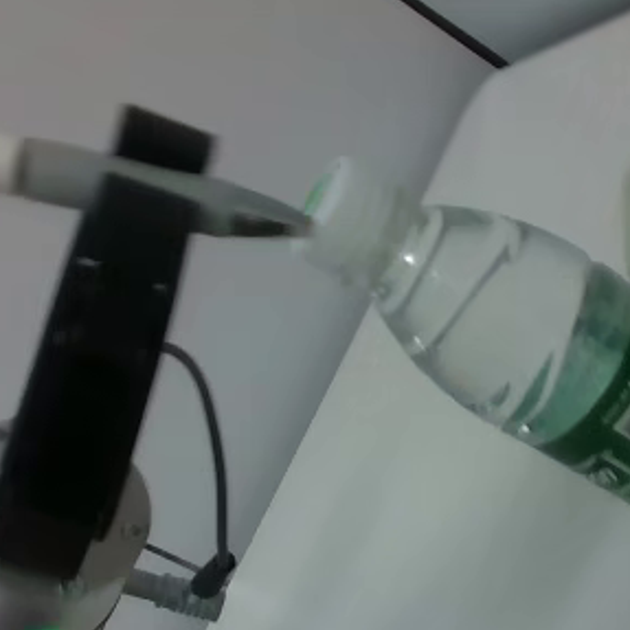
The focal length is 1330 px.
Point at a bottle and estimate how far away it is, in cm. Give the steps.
Position in the image: (530, 330)
Edges: (501, 428), (603, 267)
Size in pixels = √((603 − 501)² + (428 − 267)²) = 191 px
Physical size ≈ 5.7 cm
Depth = focal length × physical size ÷ size in pixels = 1330 × 5.7 ÷ 191 = 39.7 cm
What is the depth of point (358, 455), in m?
0.771
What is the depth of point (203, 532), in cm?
86.9
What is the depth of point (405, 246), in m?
0.379
